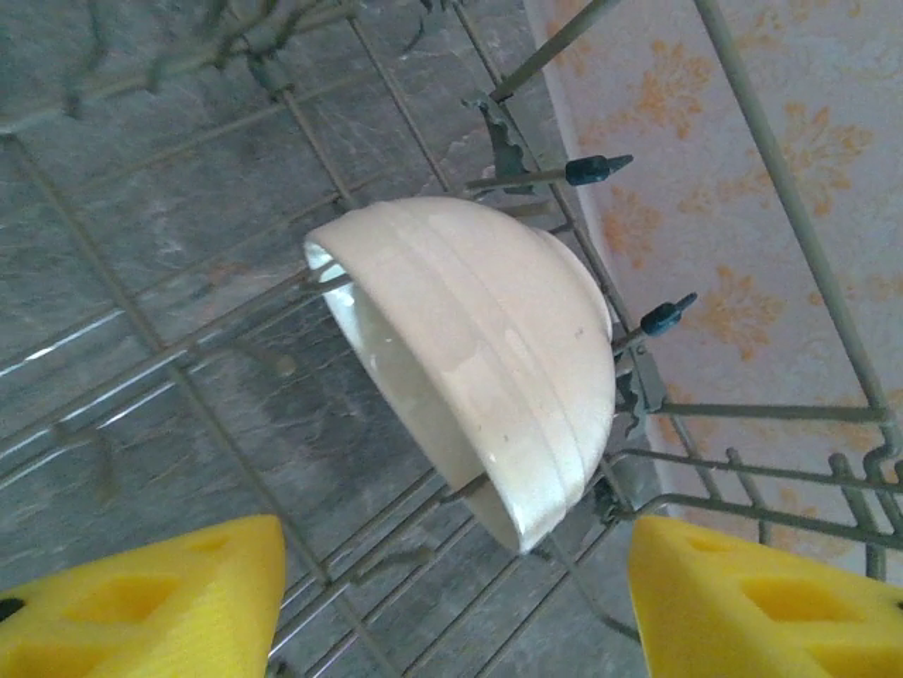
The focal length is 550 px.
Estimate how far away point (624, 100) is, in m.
0.360
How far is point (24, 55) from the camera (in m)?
0.206
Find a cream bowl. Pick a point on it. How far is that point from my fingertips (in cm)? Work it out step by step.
Where the fingertips would meet: pixel (459, 542), depth ≈ 9.3 cm
Cream bowl: pixel (466, 353), depth ≈ 12.4 cm
Ahead = object depth - fingertip depth = 12.4 - 9.3 = 3.1 cm
Right of the fingertips ≈ 0.2 cm
Down from the fingertips ≈ -3.1 cm
Total distance = √(ahead² + right² + down²) = √(3.1² + 0.2² + (-3.1)²) = 4.4 cm
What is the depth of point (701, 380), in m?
0.368
